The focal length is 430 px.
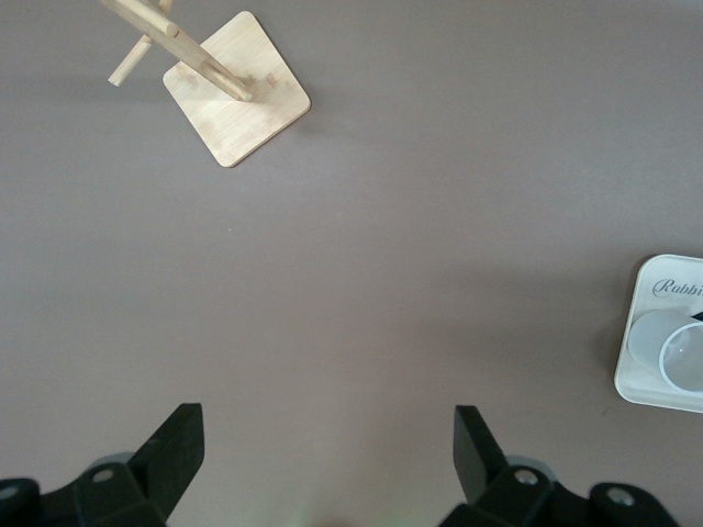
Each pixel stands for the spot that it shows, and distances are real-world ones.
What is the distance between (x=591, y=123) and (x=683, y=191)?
0.16m

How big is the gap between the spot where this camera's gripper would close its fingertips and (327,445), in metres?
0.56

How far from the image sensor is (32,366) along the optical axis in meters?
0.70

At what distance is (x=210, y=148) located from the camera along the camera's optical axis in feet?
2.04

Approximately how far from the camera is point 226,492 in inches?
27.69

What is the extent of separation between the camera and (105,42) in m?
0.62

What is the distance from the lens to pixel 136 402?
69.4 cm

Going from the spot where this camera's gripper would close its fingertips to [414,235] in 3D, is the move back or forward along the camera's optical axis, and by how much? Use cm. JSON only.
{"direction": "forward", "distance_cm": 45.9}

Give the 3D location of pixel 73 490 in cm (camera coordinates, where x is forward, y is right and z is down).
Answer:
(10.1, -6.7, 5.3)

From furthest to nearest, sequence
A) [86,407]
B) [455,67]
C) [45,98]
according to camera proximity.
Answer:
[86,407] → [45,98] → [455,67]

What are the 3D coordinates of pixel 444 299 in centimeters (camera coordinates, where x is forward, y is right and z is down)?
(63.2, 13.2, 4.6)

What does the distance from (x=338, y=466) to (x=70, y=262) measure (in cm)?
53.6

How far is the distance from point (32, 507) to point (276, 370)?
0.58m

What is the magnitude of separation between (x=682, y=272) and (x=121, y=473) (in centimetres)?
71.9

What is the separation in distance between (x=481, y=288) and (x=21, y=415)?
2.577 feet

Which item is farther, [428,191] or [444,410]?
[444,410]

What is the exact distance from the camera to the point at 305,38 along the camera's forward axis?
0.60 metres

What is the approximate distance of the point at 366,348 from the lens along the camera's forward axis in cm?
65.1

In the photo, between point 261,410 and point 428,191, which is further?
point 261,410

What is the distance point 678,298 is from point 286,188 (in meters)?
0.59

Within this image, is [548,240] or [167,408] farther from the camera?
[167,408]

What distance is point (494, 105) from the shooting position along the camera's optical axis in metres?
0.59

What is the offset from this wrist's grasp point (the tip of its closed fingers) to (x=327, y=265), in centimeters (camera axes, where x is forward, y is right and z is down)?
(47.5, -3.0, -6.7)

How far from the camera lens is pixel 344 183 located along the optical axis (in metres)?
0.62

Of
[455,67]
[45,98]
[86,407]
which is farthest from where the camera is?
[86,407]

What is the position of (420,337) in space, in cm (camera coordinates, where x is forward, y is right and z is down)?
(64.3, 9.8, 10.5)

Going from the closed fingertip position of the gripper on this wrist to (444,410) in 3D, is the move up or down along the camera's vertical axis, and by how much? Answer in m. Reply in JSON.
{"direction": "down", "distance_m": 0.157}
